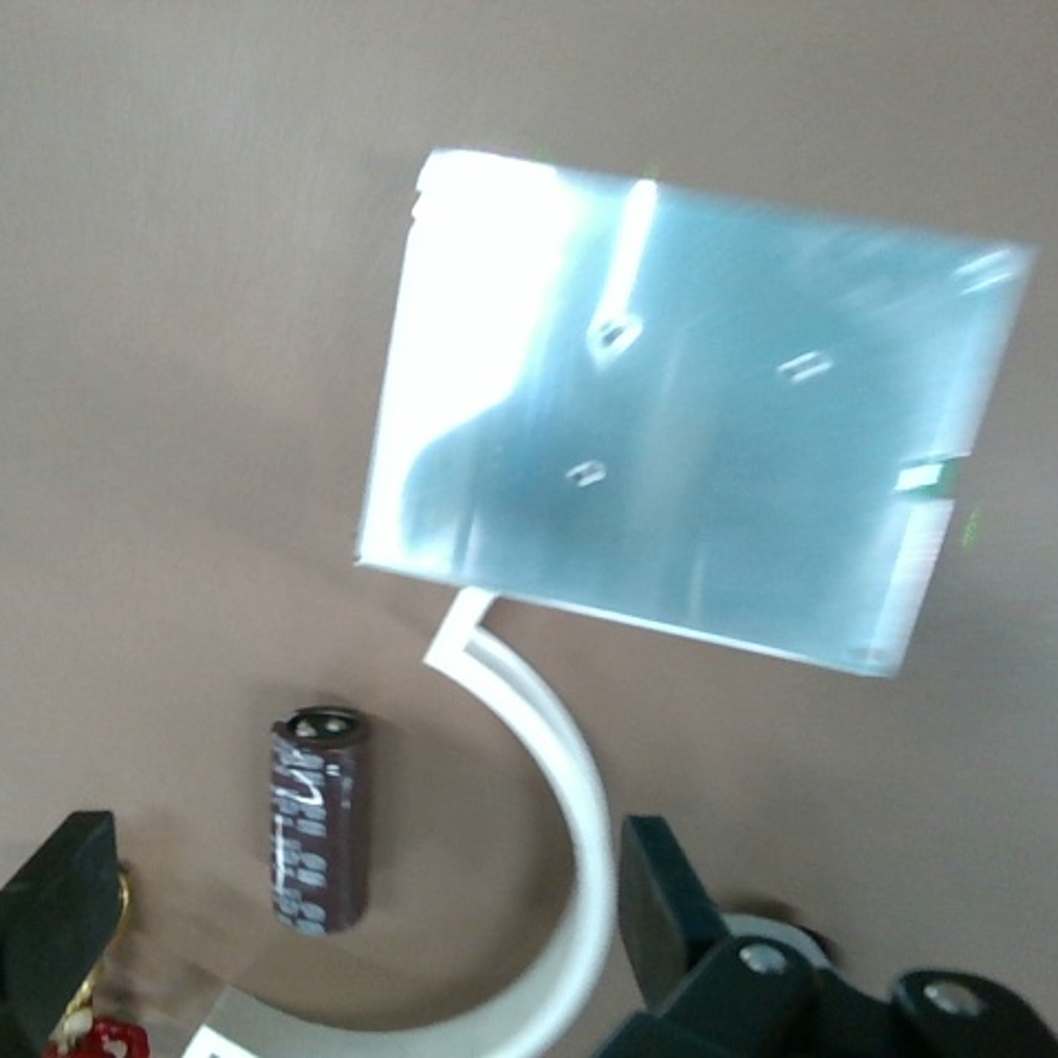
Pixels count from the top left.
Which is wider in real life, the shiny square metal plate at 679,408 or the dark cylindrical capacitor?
the shiny square metal plate

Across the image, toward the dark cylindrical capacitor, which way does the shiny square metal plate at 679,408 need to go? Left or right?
left

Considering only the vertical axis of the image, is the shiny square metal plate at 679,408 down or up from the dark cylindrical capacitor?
up

